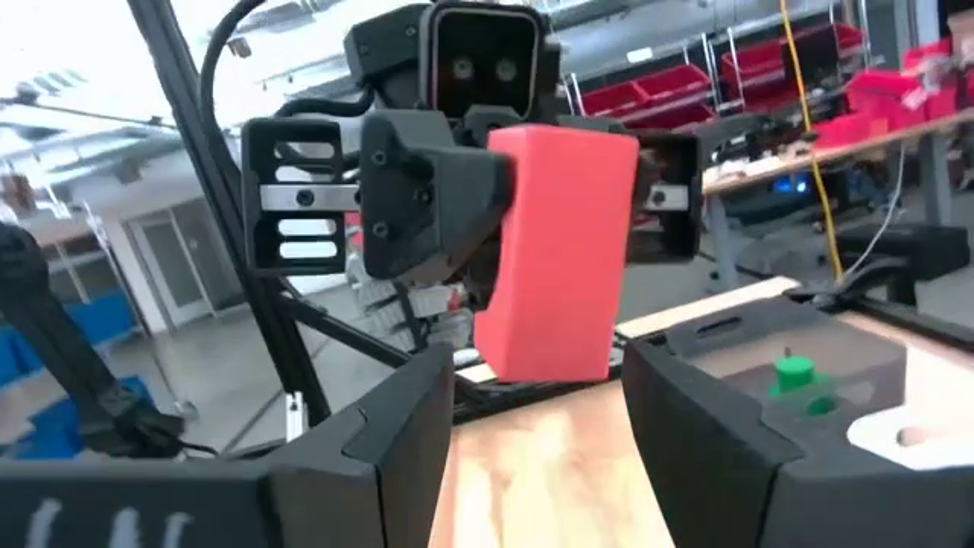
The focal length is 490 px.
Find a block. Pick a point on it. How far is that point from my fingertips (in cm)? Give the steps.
Where the fingertips would meet: pixel (536, 359), depth ≈ 10.9 cm
Block: pixel (556, 274), depth ≈ 11.5 cm
Ahead = object depth - fingertip depth = 11.5 - 10.9 = 0.6 cm
Right of the fingertips ≈ 0.5 cm
Down from the fingertips ≈ -1.9 cm
Straight-line distance = √(ahead² + right² + down²) = √(0.6² + 0.5² + (-1.9)²) = 2.1 cm
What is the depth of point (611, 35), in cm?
419.8
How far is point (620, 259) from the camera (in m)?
0.12
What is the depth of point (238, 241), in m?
0.57
